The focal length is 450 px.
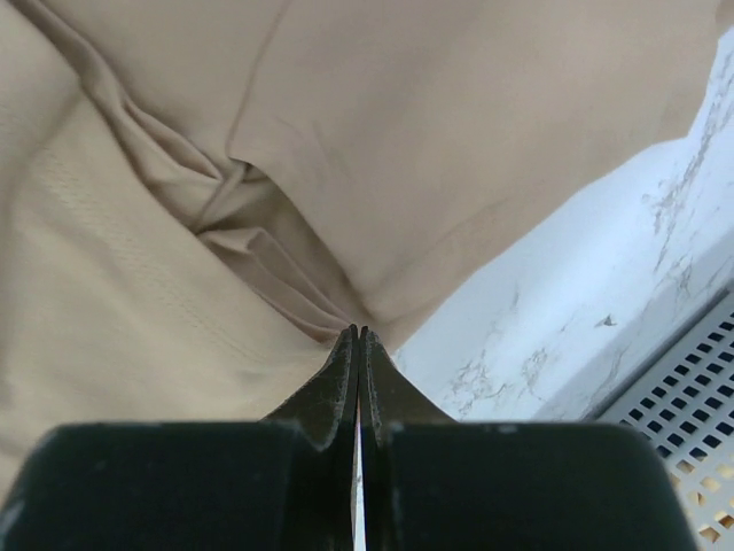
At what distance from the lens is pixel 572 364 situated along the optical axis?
275 mm

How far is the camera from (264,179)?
0.139m

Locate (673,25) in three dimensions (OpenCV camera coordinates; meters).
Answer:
(0.124, -0.100, 0.178)

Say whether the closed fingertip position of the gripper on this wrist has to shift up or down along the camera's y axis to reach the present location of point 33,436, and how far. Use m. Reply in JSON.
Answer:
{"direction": "down", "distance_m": 0.031}

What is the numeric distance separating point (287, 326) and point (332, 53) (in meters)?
0.087

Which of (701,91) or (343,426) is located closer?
(343,426)

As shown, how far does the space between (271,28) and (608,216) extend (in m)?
0.190

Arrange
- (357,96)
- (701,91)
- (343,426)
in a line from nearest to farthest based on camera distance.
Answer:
(343,426)
(357,96)
(701,91)

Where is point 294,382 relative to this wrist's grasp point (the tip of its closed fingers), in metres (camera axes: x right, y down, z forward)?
(-0.024, 0.018, 0.017)

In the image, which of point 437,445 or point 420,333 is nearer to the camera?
point 437,445

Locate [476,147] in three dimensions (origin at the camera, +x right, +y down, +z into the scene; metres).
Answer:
(0.043, -0.049, 0.171)

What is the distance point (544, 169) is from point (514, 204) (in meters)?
0.020

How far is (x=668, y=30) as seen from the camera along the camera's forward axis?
0.178 meters

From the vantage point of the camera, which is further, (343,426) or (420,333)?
(420,333)

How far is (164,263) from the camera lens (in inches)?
5.14

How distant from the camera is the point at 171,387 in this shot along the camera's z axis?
0.511ft

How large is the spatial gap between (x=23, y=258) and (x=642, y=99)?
0.234m

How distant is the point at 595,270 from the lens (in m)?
0.245

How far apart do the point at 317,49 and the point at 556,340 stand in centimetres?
20.6

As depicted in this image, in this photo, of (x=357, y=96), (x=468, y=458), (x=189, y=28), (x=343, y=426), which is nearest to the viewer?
(x=468, y=458)

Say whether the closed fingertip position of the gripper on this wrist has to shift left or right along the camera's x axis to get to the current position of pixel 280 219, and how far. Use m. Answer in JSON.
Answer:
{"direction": "left", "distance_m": 0.026}

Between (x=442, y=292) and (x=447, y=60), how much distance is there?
0.088 m

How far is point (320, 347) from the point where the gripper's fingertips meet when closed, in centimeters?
1.9

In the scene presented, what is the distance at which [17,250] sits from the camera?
0.118 m

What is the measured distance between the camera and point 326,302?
165 millimetres

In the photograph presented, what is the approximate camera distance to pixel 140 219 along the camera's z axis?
123mm

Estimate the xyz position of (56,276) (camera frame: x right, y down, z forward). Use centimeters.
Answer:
(-8.7, 0.0, 12.5)
